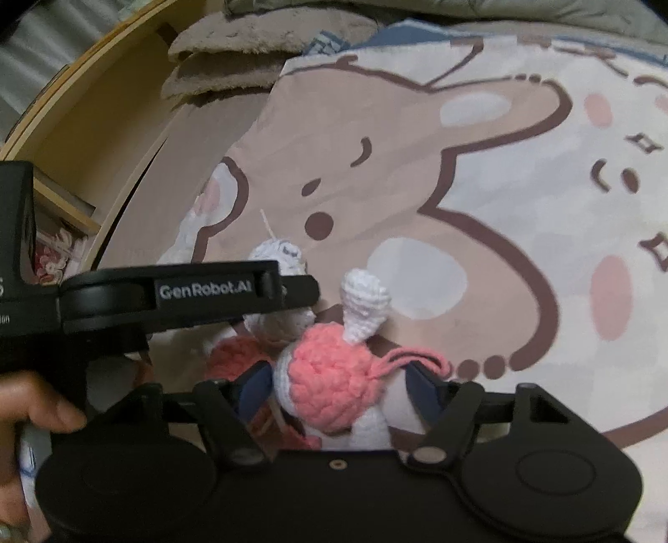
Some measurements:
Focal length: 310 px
The distance between the lens and pixel [383, 123] is 0.260 m.
From the camera, pixel [294, 51] is more distant than pixel [369, 76] by 0.089 m.
A straight line from pixel [369, 76] to pixel [196, 128] would be 0.378 m long.
Pixel [193, 297] has a depth from the camera of 0.096 m.
Of pixel [185, 54] and pixel [335, 268], the one with the larger depth is pixel [185, 54].
The camera is separated from pixel [196, 128] by 0.492 m.
From pixel [185, 54] to pixel [383, 123] it is 0.532 m.
